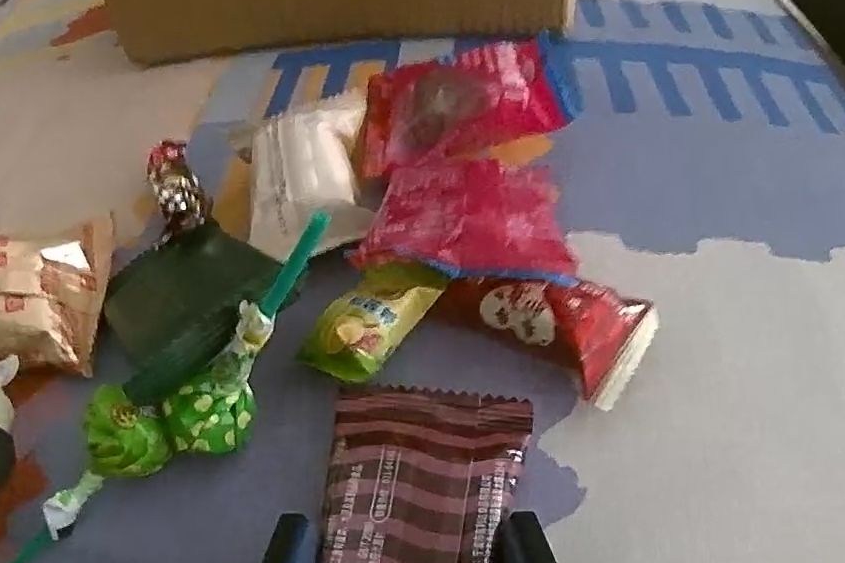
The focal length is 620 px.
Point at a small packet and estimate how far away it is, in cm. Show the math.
Position in the image: (367, 322)
Endpoints: (344, 294), (400, 341)
Apparent size = sqrt((400 - 344)^2 + (341 - 294)^2) = 73 px
Physical size ≈ 1.9 cm
Distance = focal length * physical size / apparent size = 620 * 1.9 / 73 = 16.1 cm
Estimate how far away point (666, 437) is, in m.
0.147
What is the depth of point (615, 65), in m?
0.238
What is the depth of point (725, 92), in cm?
22.3
